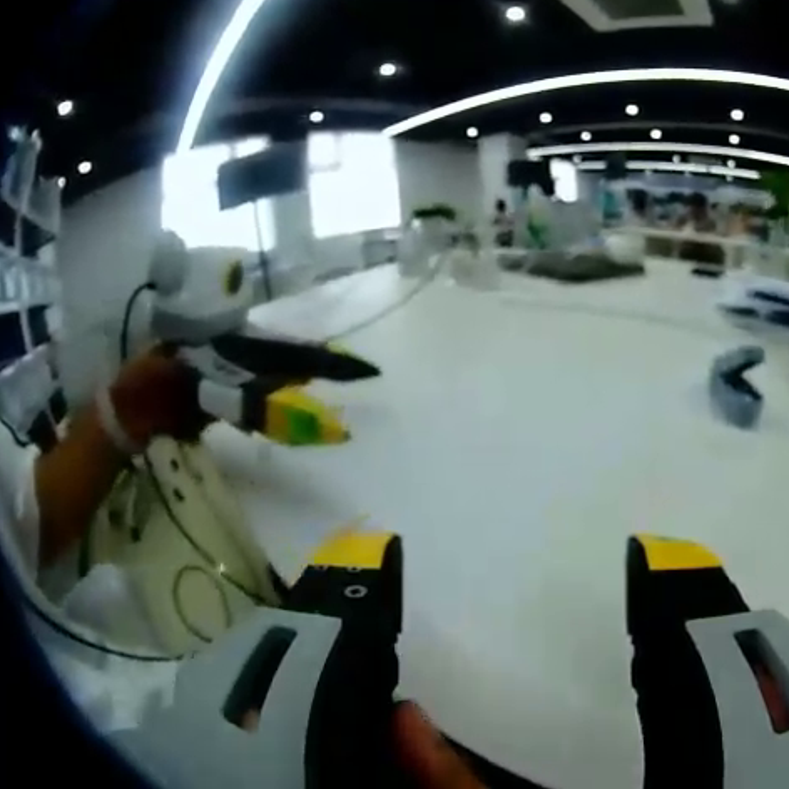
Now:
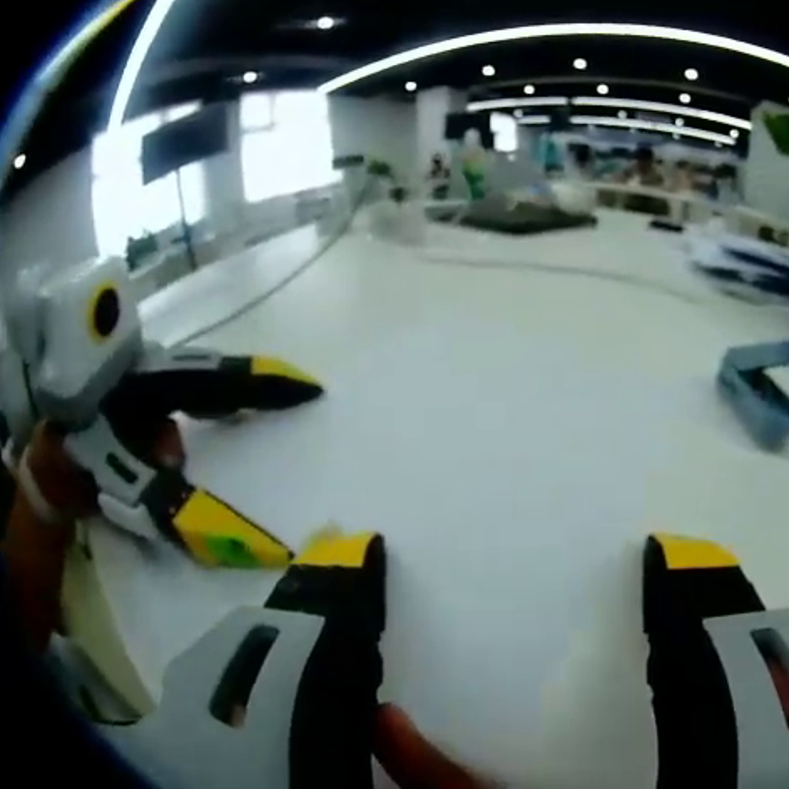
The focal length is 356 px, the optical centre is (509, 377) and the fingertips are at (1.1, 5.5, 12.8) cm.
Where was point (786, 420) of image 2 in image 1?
[754, 409]
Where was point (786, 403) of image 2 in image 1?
[755, 397]
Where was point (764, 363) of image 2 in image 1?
[738, 365]
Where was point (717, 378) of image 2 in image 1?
[708, 386]
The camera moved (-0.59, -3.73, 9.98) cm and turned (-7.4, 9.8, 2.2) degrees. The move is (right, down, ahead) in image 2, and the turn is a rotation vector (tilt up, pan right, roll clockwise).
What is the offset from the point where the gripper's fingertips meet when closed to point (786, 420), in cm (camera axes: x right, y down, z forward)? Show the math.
Match in image 1: (754, 409)
Lens distortion: too large to triangulate
Depth ≈ 14.3 cm
Right of the camera ≈ 14.5 cm
Down from the camera ≈ 2.3 cm
From the fingertips = (right, down, depth) - fingertips = (14.5, 2.3, 14.3) - (1.1, 5.5, 12.8) = (13.4, -3.2, 1.5) cm
Between the fingers? no
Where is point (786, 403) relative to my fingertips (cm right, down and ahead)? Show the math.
Match in image 1: (755, 397)
Lens distortion: too large to triangulate
Depth ≈ 15.2 cm
Right of the camera ≈ 15.3 cm
Down from the camera ≈ 1.5 cm
From the fingertips = (right, down, depth) - fingertips = (15.3, 1.5, 15.2) - (1.1, 5.5, 12.8) = (14.2, -4.0, 2.4) cm
Between the fingers? no
